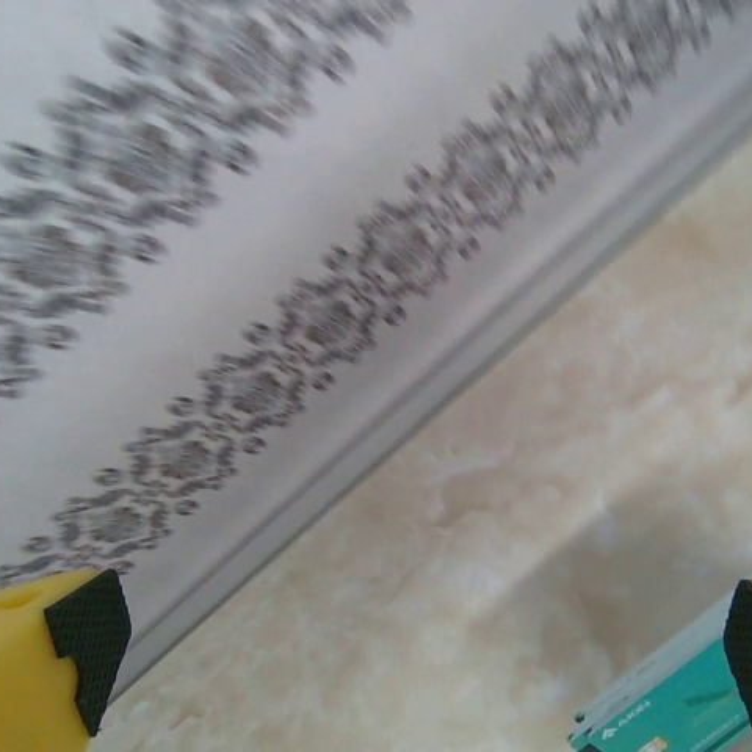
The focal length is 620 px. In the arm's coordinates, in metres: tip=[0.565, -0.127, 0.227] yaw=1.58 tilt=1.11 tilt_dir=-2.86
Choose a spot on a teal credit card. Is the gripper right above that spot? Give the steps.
Teal credit card: at (676, 704)
Where the gripper would land: (623, 696)
Error right in the image ≈ 0.013 m
Error up in the image ≈ -0.001 m
Image right, in the arm's axes = (cos(yaw), sin(yaw)) = (cos(1.58), sin(1.58)) = (-0.009, 1.000)
Image up, in the arm's axes = (-sin(yaw), cos(yaw)) = (-1.000, -0.009)
Move = error right · image right + error up · image up = 0.013 · (-0.009, 1.000) + (-0.001) · (-1.000, -0.009) = (0.001, 0.013) m
Goal = tip + move = (0.565, -0.127) + (0.001, 0.013) = (0.566, -0.114) m
Distance to move = √(0.001² + 0.013²) = 0.013 m
Lined up (within 0.02 m)? 0.013 < 0.02, so yes
